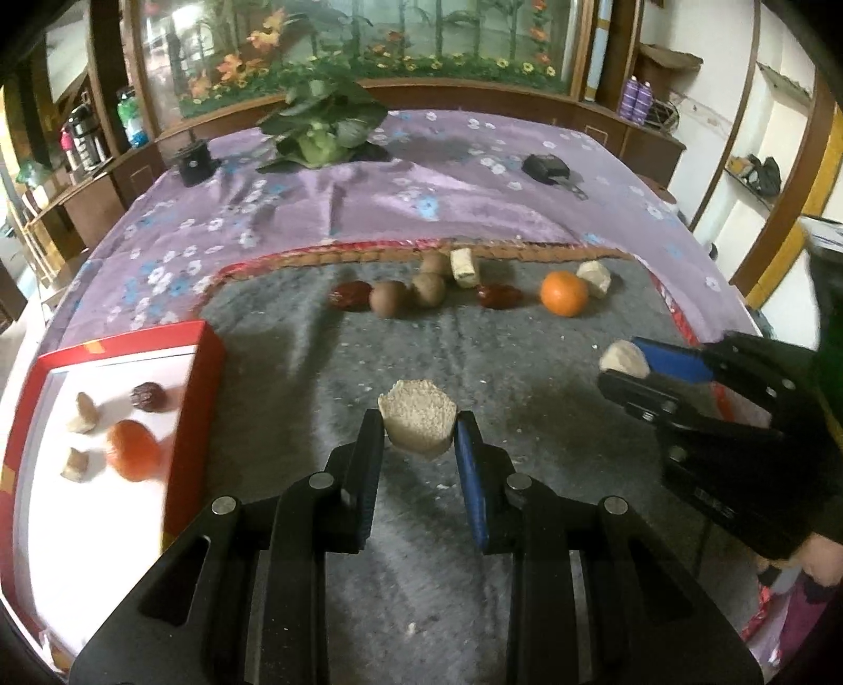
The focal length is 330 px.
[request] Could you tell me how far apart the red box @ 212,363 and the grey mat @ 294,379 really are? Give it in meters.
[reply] Roughly 0.054 m in a straight line.
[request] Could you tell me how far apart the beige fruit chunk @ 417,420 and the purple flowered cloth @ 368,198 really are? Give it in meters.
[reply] Roughly 0.260 m in a straight line.
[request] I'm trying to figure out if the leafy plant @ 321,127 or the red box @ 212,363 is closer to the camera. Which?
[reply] The red box is closer.
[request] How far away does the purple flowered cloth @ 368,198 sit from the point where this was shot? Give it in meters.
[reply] 0.300 m.
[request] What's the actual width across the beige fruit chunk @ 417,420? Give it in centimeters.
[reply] That'd be about 2.7 cm.
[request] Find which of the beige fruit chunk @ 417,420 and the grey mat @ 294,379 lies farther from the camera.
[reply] I think the grey mat.
